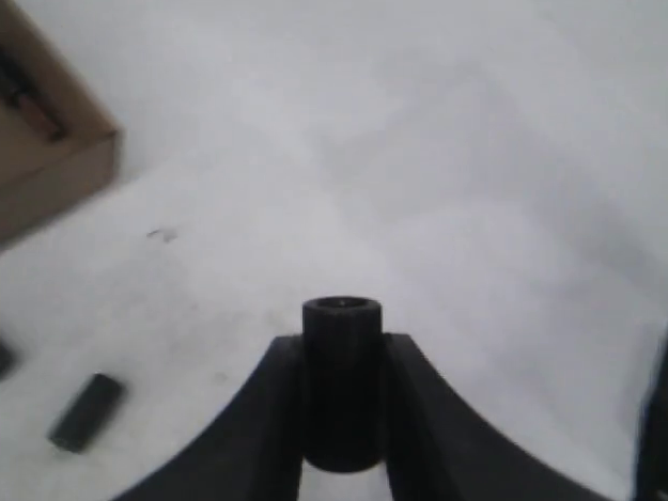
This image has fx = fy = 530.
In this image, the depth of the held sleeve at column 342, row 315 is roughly 107 millimeters.
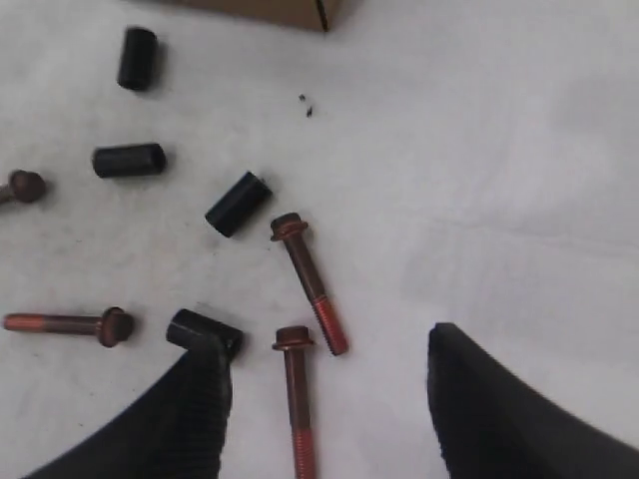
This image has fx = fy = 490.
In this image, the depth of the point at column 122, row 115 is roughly 281 millimeters.
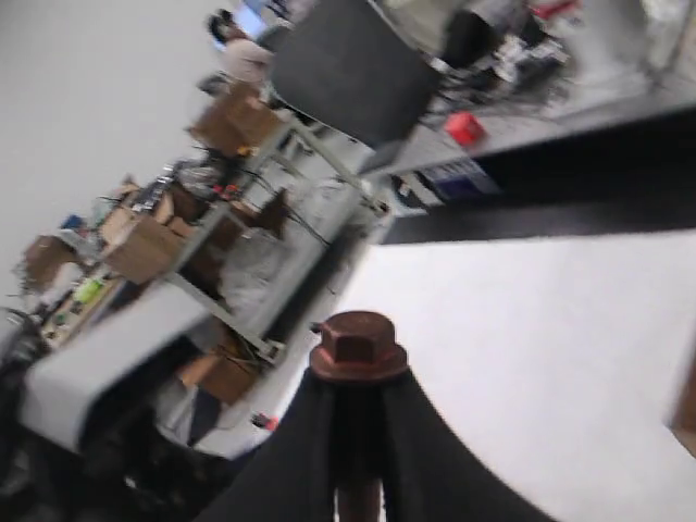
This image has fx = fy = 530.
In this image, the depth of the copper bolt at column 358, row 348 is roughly 99 millimeters.
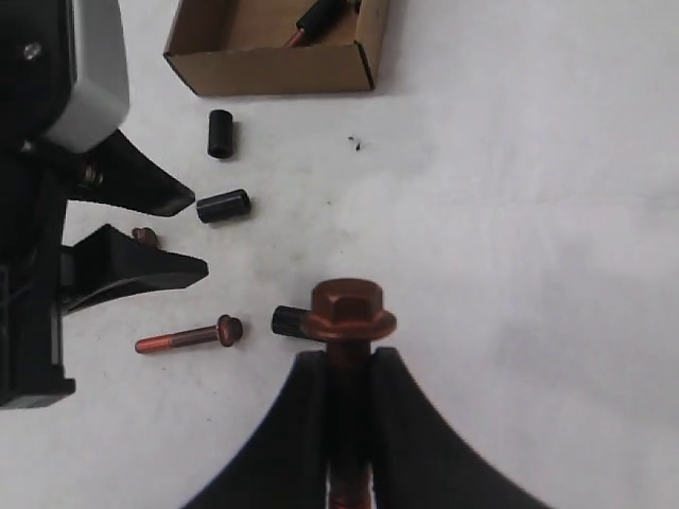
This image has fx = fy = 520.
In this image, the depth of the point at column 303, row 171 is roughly 373 millimeters.
